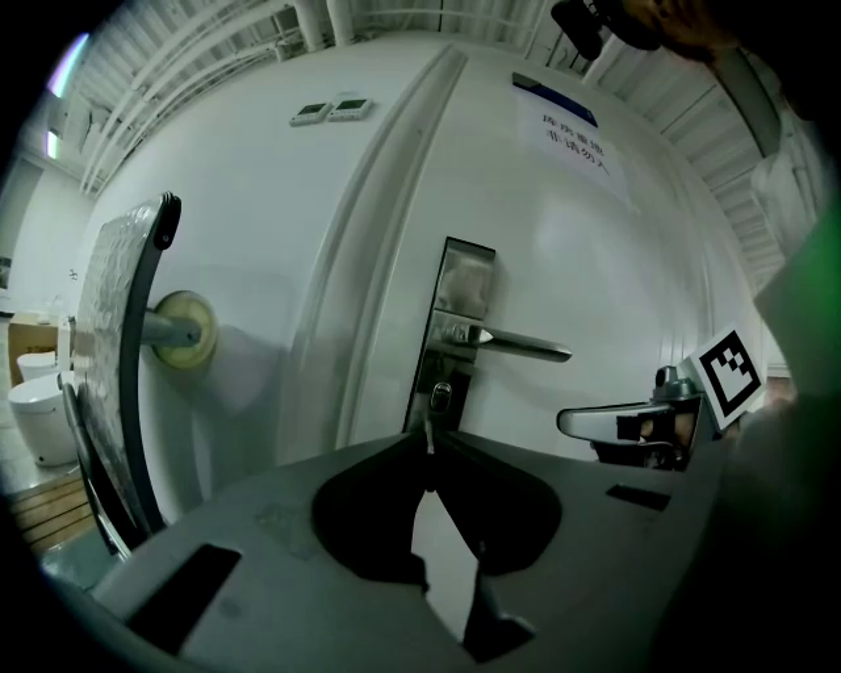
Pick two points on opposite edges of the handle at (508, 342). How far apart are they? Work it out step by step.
Physical size ≈ 13.2 cm
Edge pixels: (453, 332), (571, 354)
Size in the image = sqrt((571 - 453)^2 + (354 - 332)^2) = 120 px
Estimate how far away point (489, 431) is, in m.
0.24
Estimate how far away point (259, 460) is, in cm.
23.8
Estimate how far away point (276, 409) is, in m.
0.24
